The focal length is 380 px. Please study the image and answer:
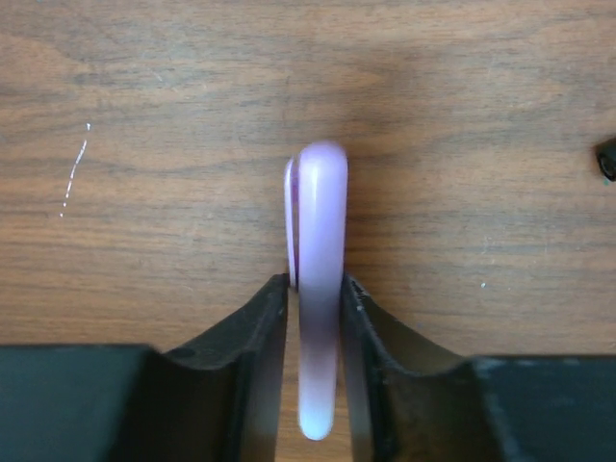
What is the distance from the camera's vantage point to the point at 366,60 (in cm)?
12.4

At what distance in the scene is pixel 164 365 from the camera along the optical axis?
3.9cm

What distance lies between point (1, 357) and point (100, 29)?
139mm

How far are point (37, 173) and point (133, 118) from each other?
0.05 meters

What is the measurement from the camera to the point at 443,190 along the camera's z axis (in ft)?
0.44

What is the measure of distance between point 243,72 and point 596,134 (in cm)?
11.9

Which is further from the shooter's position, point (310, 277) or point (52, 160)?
point (52, 160)

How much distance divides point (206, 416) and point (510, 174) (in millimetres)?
121

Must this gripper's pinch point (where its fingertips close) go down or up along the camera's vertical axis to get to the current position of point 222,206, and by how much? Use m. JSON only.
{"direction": "up", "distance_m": 0.030}

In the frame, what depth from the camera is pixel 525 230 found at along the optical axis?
0.14 m

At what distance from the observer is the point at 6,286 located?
0.18m

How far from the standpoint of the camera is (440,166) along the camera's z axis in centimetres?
13.2

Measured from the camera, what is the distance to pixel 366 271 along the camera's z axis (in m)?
0.15

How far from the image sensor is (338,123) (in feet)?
0.43

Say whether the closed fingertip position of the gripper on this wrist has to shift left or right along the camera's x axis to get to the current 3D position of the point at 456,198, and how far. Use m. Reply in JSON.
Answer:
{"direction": "right", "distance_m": 0.052}

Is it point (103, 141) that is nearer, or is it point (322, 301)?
point (322, 301)

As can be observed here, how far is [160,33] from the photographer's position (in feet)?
0.43

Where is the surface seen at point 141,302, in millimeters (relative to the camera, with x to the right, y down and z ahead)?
(-80, 30, 172)

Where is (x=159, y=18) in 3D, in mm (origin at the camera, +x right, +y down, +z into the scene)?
(-54, -75, 129)

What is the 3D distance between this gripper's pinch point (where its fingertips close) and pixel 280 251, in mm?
18

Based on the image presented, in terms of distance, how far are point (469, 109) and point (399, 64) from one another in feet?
0.09

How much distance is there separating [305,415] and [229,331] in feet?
0.28

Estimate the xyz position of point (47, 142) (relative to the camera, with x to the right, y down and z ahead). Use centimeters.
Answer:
(-10.9, -3.8, 15.2)

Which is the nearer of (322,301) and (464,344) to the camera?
(322,301)

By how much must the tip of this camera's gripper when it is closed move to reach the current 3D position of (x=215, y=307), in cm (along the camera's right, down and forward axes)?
(-4.3, 1.3, 1.7)
